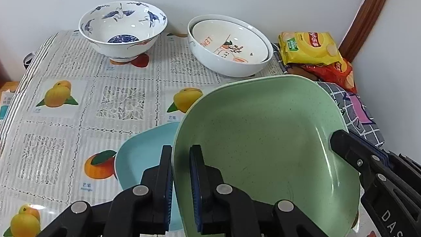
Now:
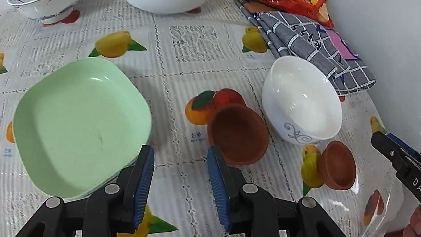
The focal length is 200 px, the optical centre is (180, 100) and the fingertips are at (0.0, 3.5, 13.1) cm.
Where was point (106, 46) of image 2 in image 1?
[183, 101]
